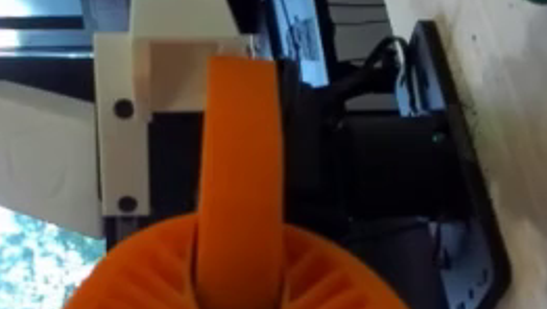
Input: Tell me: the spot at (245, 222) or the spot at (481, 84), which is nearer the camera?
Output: the spot at (245, 222)
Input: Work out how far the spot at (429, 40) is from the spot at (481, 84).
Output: roughly 7.3cm
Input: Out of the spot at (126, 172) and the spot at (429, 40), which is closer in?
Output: the spot at (126, 172)
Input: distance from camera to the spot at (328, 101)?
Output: roughly 48.5cm
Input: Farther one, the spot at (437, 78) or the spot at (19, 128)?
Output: the spot at (437, 78)
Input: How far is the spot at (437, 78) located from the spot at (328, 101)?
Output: roughly 6.7cm
